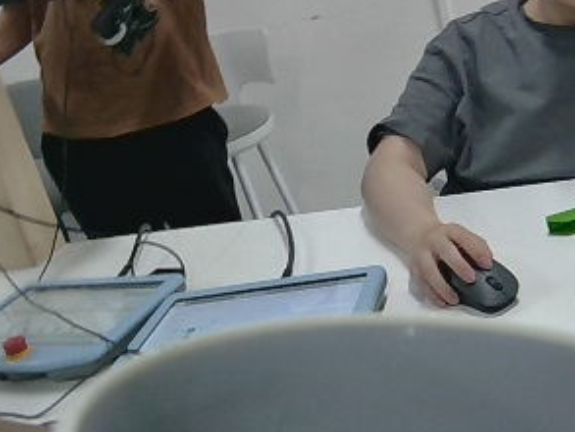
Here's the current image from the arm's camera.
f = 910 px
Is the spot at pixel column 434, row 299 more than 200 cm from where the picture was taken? No
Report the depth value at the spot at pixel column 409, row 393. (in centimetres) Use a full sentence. The spot at pixel column 409, row 393 has a depth from the camera of 15.1 cm.
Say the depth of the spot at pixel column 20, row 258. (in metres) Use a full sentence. The range from the camera to the spot at pixel column 20, row 258 is 1.542 m.
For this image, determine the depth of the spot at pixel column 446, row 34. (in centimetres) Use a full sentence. Measured from the camera, the spot at pixel column 446, row 34 is 140.5 cm away.
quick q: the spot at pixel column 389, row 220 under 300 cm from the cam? Yes
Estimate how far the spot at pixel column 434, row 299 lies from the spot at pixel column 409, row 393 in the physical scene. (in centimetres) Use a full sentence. The distance from the spot at pixel column 409, row 393 to the spot at pixel column 434, row 299 is 89.8 cm.
